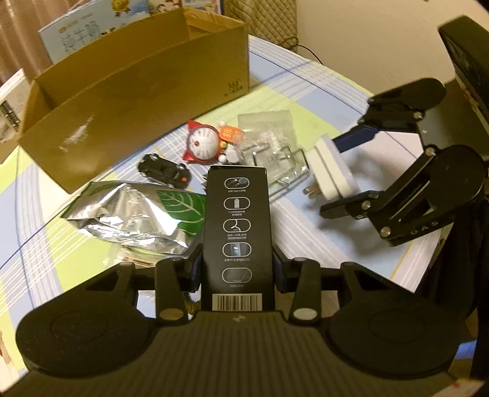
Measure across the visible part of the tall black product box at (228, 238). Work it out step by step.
Physical size ~ 4.0 cm
Edges: (204, 238), (271, 238)
Size in pixels = 271 - 204 = 67 px
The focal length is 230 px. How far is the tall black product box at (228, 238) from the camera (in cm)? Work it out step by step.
Depth = focal length * physical size / size in pixels = 230 * 4.0 / 67 = 13.7 cm
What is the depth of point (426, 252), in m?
0.210
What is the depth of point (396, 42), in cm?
53.3
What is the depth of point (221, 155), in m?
0.270
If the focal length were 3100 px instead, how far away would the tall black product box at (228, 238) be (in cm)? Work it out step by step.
Depth = focal length * physical size / size in pixels = 3100 * 4.0 / 67 = 185.1 cm
